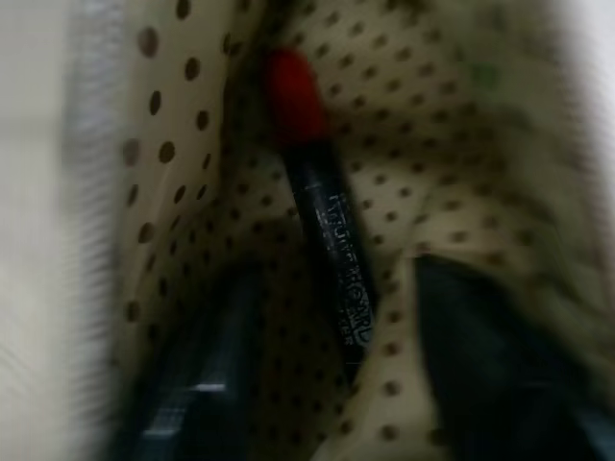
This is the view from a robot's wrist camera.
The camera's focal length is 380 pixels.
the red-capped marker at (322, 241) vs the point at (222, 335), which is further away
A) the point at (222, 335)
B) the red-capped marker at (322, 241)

B)

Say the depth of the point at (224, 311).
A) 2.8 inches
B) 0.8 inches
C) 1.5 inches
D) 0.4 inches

A)

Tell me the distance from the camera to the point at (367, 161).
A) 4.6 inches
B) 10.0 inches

A)

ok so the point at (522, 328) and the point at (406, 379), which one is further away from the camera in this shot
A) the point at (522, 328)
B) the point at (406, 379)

B)

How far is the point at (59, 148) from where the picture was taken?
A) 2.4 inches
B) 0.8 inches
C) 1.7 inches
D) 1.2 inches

A)

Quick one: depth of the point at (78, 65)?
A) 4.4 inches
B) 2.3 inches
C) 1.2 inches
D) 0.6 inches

B)

